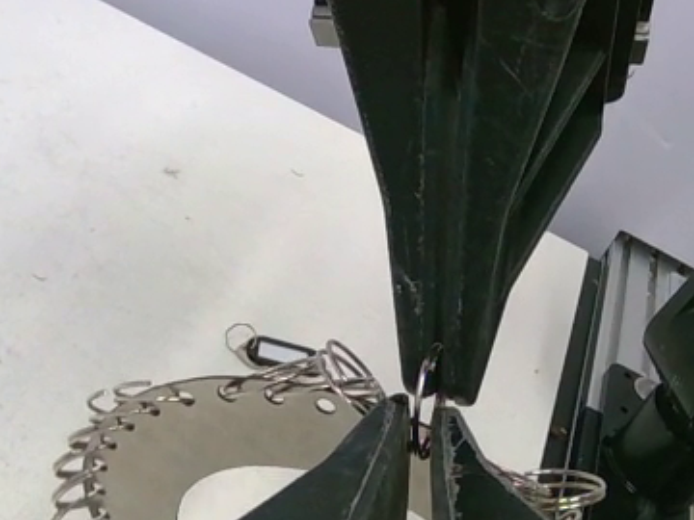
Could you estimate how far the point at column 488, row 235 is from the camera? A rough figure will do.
14 cm
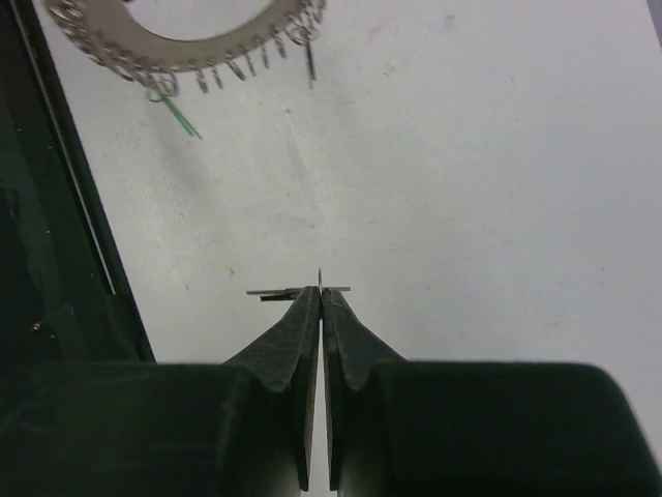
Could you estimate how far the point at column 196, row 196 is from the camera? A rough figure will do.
44 cm
